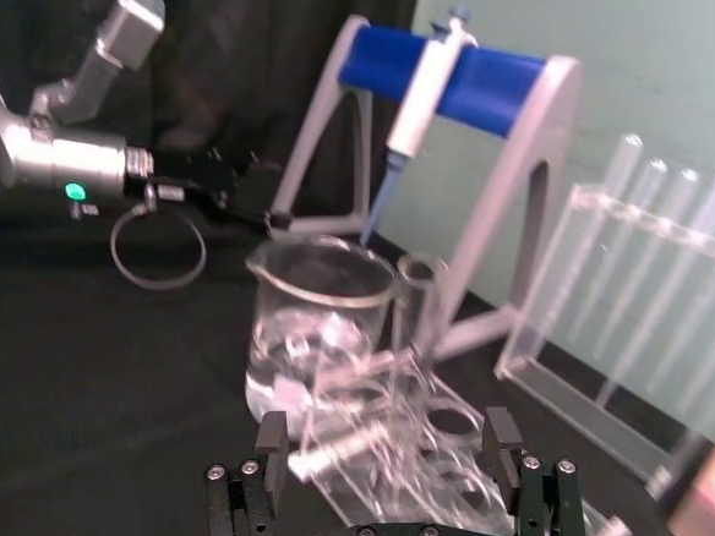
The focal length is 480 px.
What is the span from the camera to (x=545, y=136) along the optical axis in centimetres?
39.6

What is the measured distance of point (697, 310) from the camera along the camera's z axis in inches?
13.34

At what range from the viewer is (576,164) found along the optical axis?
0.77 metres

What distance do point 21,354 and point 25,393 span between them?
4.4 centimetres

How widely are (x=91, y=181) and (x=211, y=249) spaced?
181mm

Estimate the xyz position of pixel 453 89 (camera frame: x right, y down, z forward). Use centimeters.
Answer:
(9.0, -16.6, 45.3)

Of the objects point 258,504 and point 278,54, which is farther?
point 278,54

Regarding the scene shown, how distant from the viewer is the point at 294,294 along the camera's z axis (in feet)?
0.90

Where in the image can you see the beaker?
[316, 331]

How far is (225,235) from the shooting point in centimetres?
59.1

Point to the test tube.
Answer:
[416,310]

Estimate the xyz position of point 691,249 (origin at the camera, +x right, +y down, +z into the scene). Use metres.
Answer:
(0.227, -0.013, 0.330)

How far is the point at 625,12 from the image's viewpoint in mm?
691

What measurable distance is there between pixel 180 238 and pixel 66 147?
197 millimetres

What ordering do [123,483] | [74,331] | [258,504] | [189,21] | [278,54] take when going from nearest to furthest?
[258,504], [123,483], [74,331], [189,21], [278,54]

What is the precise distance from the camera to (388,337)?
0.49m

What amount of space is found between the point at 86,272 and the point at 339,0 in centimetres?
67.2

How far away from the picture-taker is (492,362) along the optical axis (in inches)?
18.55

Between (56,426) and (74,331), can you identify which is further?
(74,331)
